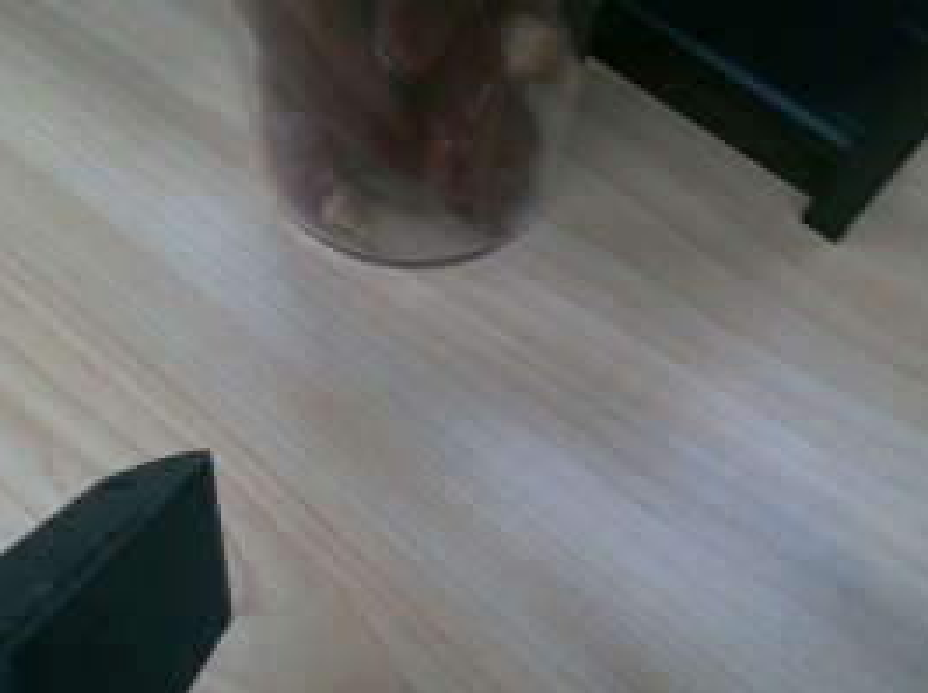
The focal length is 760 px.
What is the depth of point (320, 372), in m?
0.144
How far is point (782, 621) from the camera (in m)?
0.138
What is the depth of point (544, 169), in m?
0.151
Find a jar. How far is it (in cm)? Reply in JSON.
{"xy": [414, 89], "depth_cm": 11.7}
